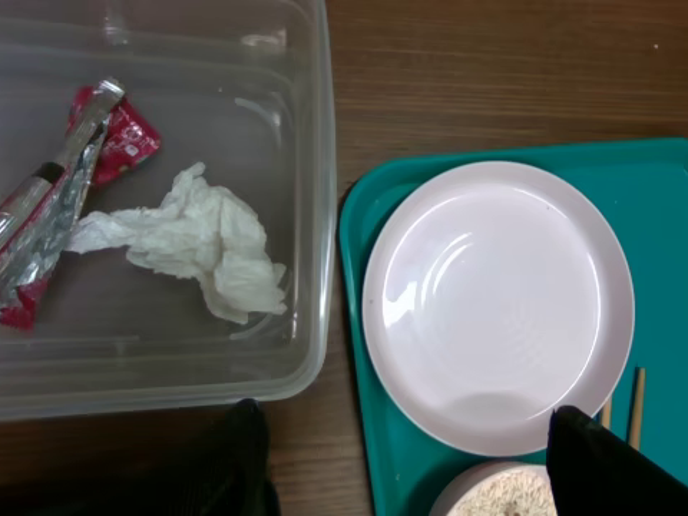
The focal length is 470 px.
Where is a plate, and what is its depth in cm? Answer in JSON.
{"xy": [495, 300], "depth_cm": 31.1}
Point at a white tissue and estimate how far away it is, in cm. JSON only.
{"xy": [199, 251], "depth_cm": 24.1}
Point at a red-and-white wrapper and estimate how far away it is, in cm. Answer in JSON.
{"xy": [50, 215], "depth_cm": 22.2}
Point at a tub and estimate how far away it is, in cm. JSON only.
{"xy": [317, 215], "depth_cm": 19.4}
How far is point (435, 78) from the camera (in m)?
0.325
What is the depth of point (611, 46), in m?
0.363
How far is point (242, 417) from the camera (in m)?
0.083
